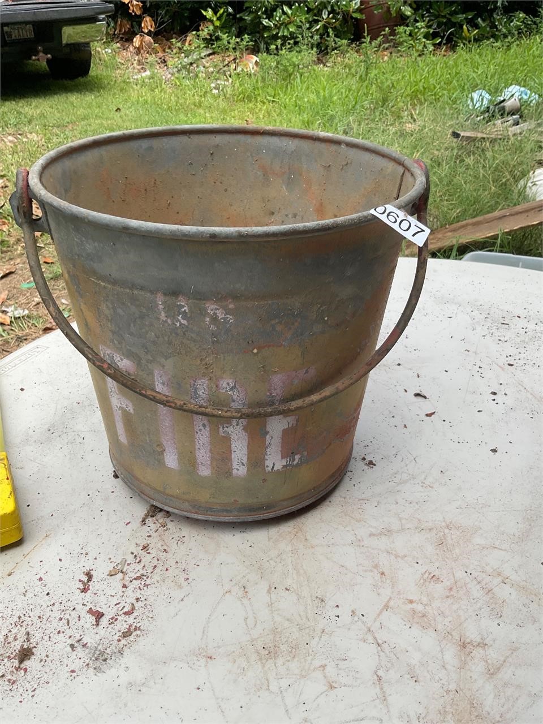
the bucket base z-depth: 0.797 m.
the bucket rim depth from viewpoint: 0.620 m.
more distant of the spot at pixel (261, 410) / the spot at pixel (362, 153): The spot at pixel (362, 153).
the white sticker label depth: 0.662 m.
deeper of the spot at pixel (310, 395) and the spot at pixel (293, 188): The spot at pixel (293, 188).
3D dist the white sticker label at (403, 224) to the bucket base at (233, 512): 0.292 m.
